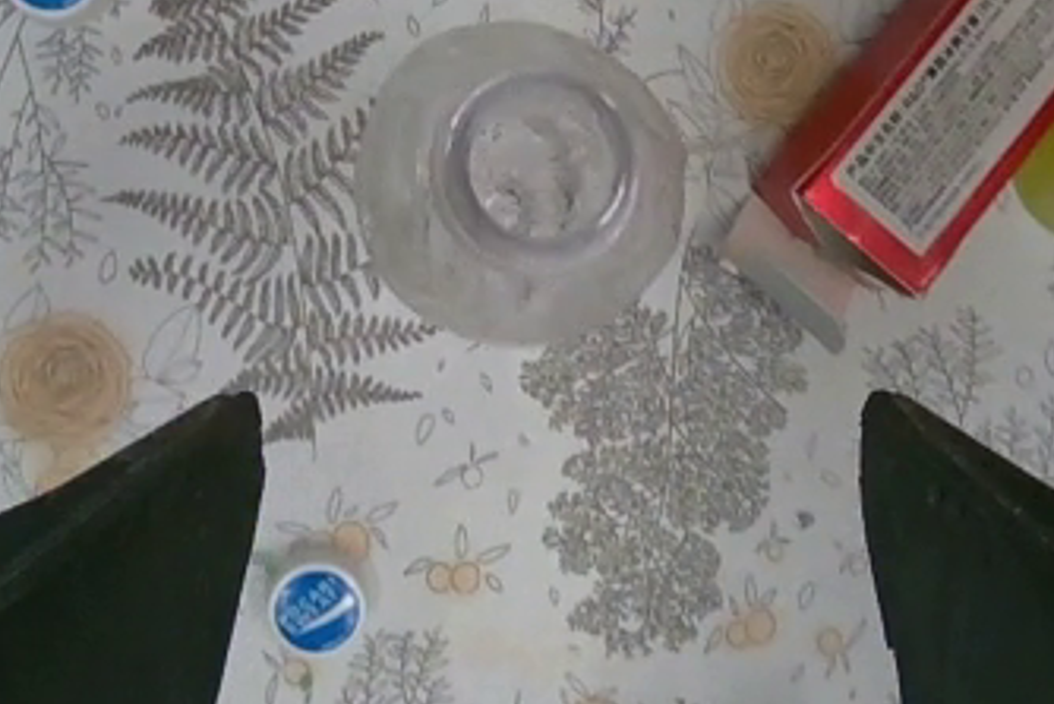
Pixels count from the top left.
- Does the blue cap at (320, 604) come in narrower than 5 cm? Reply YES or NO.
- YES
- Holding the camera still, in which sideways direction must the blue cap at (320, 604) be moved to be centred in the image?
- Right
